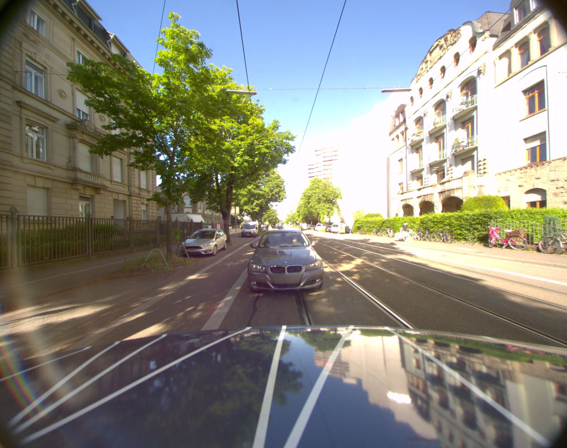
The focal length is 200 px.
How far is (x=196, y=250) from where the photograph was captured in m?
10.3

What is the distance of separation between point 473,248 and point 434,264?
5874 millimetres

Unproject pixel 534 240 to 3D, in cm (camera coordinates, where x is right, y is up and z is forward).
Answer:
(1364, -76, 1087)

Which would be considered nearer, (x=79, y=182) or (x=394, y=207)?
(x=79, y=182)

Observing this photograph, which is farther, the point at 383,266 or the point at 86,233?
the point at 86,233

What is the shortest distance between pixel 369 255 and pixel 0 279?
13.8m

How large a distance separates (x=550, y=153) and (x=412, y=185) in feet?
41.5

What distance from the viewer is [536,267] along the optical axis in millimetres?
6991

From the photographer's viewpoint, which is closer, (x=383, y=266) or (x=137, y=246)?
(x=383, y=266)

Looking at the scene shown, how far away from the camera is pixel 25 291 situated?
5328 mm

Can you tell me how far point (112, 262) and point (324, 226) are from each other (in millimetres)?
43831

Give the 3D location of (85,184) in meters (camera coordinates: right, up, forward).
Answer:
(-14.42, 3.00, 14.40)

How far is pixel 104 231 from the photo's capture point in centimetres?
991

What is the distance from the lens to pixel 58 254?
8.14m

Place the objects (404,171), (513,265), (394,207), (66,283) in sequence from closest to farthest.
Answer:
(66,283) → (513,265) → (404,171) → (394,207)

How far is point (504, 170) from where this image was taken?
15.3m

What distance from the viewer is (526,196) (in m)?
14.2

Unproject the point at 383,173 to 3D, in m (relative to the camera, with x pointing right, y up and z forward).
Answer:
(18.23, 9.69, 36.73)

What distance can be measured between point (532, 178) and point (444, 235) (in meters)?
7.03

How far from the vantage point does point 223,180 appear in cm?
1687

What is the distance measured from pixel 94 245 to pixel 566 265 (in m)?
18.8

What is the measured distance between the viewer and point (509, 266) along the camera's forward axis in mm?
7362

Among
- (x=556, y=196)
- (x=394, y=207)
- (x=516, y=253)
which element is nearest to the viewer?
(x=516, y=253)
